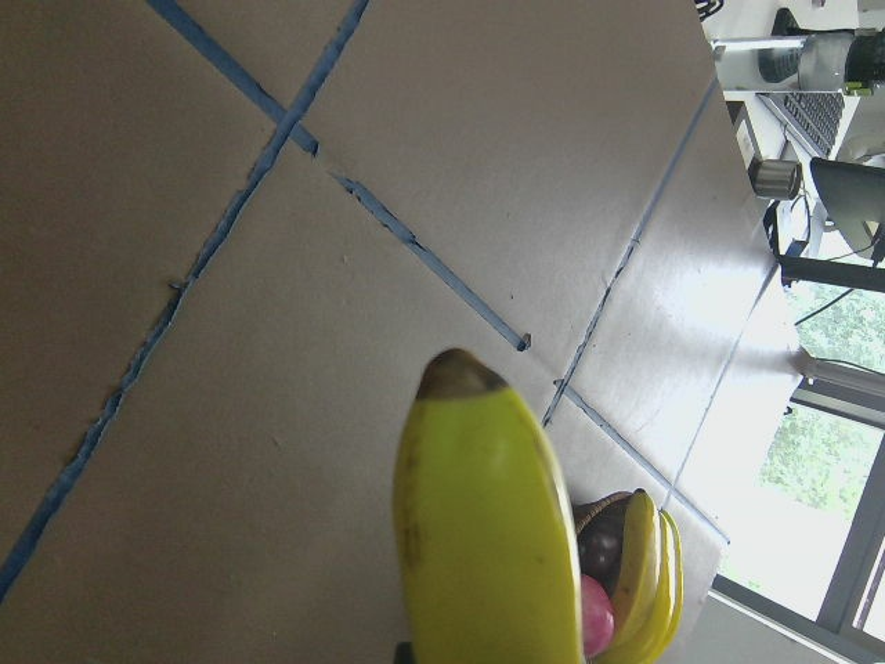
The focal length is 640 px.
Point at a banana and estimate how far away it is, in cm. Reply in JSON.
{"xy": [484, 526], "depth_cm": 10.6}
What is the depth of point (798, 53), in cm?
80.4
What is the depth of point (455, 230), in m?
0.486
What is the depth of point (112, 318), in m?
0.325
